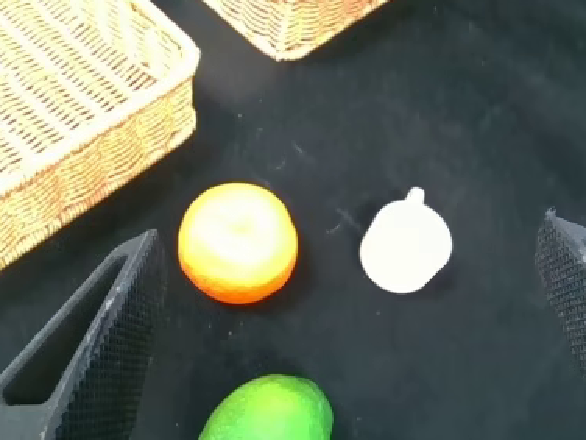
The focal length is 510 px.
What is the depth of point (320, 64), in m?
0.443
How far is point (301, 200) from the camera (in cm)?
37.3
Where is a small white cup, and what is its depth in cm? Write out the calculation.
Position in the image: (407, 236)
Opposite edges: (367, 272), (441, 220)
Size in the image = √((441 - 367)² + (272 - 220)²) = 90 px
Actual size ≈ 6.0 cm
Depth = focal length × actual size / size in the image = 510 × 6.0 / 90 = 34.0 cm
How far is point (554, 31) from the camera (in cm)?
52.6
